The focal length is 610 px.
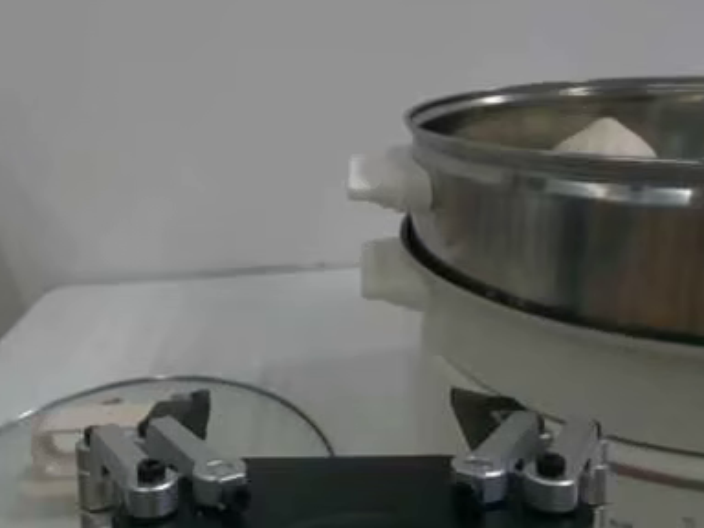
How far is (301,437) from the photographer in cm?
42.5

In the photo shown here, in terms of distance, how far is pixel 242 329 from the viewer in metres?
0.593

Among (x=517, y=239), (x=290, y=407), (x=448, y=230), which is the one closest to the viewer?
(x=517, y=239)

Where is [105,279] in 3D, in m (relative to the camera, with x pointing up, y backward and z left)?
(-0.019, -0.721, 0.305)

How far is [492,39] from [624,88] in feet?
0.717

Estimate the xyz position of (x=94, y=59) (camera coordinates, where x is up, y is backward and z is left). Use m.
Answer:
(0.221, -0.629, 0.279)

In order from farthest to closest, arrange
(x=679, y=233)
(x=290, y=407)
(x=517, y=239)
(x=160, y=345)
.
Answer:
1. (x=160, y=345)
2. (x=290, y=407)
3. (x=517, y=239)
4. (x=679, y=233)

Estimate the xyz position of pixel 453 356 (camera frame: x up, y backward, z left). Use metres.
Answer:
(-0.050, -0.334, -0.054)

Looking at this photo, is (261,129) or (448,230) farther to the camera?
(261,129)

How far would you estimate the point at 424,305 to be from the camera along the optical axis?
0.342m

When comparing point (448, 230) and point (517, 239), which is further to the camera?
point (448, 230)

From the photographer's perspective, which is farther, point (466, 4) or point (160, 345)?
point (466, 4)

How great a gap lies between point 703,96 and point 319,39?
1.177ft

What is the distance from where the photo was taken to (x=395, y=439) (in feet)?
1.414

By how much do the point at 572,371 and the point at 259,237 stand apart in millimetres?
493

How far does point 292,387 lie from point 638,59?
1.645 feet

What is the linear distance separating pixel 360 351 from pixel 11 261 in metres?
0.460

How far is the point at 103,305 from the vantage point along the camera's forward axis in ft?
2.149

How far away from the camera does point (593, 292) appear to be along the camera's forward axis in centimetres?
25.5

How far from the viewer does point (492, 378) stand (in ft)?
1.020

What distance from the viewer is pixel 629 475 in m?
0.277

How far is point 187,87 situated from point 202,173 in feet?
0.316

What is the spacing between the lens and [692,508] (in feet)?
0.890
